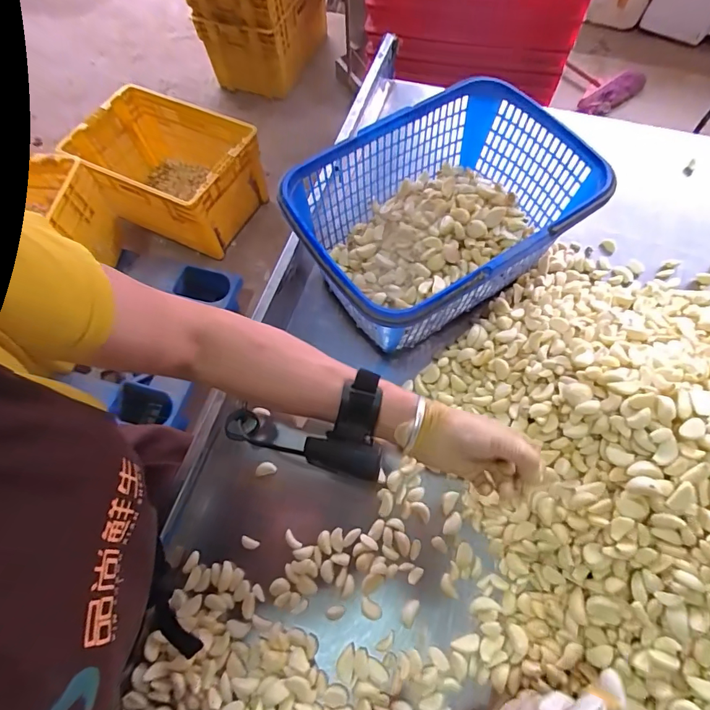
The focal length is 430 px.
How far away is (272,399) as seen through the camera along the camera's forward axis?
1.235 feet

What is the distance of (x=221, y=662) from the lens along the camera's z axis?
1.393 feet

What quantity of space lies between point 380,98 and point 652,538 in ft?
2.469

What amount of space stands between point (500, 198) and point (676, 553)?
1.497 ft

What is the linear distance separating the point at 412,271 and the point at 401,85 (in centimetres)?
44.2

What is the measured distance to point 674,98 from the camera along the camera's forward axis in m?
2.044

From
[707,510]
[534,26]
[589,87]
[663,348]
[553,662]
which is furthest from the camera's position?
[589,87]

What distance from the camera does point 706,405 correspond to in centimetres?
40.1

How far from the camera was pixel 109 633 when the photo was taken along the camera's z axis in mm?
256

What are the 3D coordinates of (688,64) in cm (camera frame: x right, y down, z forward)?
(161.4, -140.7, 207.5)

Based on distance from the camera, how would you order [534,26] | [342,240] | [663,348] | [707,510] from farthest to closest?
[534,26], [342,240], [663,348], [707,510]

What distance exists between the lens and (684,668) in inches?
14.71

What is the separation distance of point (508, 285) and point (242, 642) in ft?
1.729

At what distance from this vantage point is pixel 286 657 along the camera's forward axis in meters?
0.424

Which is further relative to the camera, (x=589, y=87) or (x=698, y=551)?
(x=589, y=87)

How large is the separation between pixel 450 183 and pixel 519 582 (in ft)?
1.642

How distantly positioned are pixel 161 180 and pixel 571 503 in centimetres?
199.0

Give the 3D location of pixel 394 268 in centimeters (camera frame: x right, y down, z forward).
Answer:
(5.2, -11.4, 56.0)

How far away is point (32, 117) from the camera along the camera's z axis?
2179 millimetres

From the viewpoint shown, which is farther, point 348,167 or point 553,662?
point 348,167

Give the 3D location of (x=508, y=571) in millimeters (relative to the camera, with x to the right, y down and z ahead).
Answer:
(162, 228, 452)

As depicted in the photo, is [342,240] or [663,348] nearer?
[663,348]

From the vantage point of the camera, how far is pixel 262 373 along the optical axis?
1.211ft
